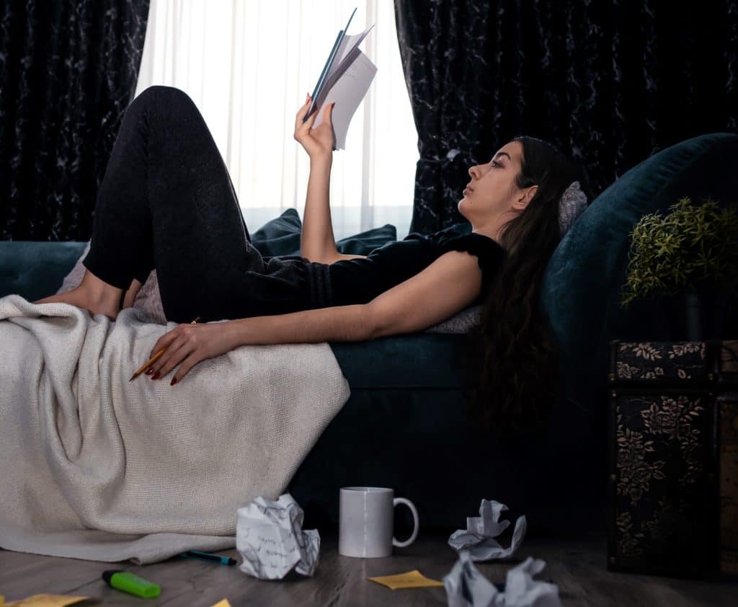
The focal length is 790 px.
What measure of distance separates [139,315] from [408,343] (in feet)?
2.04

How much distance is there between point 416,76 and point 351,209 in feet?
2.09

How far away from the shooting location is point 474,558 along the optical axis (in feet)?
4.42

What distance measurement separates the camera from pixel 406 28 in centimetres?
344

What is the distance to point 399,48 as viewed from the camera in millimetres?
3457

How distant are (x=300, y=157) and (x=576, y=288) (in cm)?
227

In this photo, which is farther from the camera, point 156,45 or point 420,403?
point 156,45

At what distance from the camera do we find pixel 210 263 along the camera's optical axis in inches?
66.5

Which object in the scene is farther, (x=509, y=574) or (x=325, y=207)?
(x=325, y=207)

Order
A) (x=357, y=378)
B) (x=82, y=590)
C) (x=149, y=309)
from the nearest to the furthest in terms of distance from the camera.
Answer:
(x=82, y=590) → (x=357, y=378) → (x=149, y=309)

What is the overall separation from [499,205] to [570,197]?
0.59 feet

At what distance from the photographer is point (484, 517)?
1409 millimetres

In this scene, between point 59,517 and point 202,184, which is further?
point 202,184

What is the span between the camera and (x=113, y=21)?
3.67 m

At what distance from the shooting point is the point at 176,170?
1.69 metres

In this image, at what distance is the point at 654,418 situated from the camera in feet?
4.15

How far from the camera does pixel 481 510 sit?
1419 mm

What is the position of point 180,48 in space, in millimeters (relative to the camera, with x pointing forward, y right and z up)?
(3738, -892, 1206)

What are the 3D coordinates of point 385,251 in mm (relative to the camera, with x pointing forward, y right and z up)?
(1894, 41, 125)

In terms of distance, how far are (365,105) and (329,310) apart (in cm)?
215

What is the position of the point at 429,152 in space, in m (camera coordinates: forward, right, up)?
(3.35, 0.26, 0.64)

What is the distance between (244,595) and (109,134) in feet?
9.77

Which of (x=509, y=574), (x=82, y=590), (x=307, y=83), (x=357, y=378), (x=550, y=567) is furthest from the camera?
(x=307, y=83)
